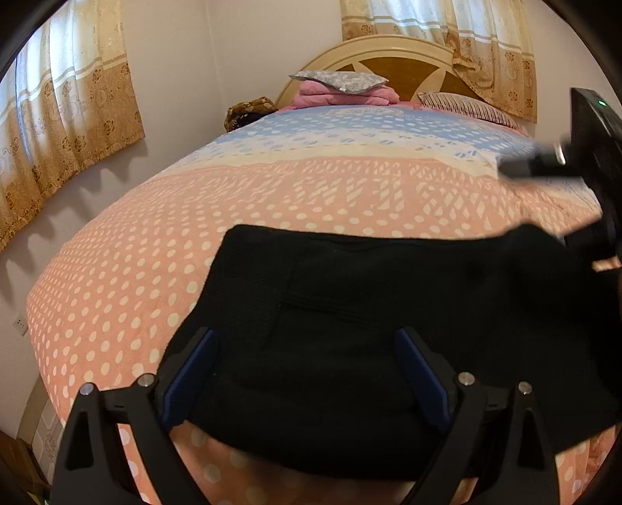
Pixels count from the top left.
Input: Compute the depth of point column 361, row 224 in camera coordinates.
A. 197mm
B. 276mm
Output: A.
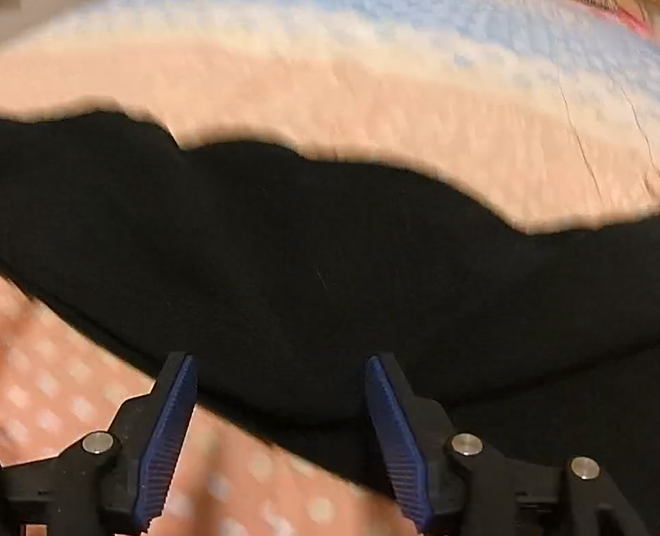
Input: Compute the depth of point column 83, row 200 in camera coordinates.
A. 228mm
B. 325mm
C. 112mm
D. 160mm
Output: A.
